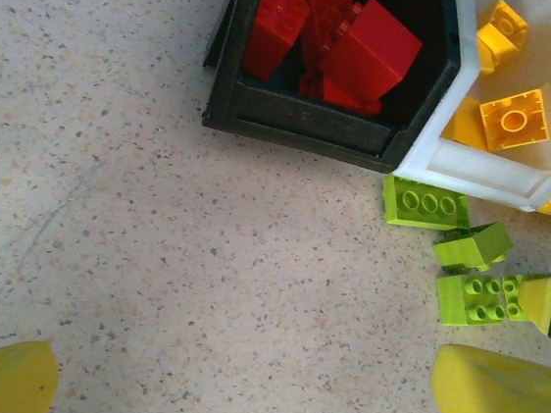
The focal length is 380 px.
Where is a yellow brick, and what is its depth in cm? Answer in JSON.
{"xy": [515, 120], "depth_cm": 23.7}
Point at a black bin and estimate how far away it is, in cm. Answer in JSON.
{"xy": [269, 111], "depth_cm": 19.9}
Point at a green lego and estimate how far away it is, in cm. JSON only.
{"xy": [415, 204], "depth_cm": 25.2}
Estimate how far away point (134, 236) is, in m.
0.199
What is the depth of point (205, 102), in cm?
23.0
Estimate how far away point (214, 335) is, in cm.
20.1
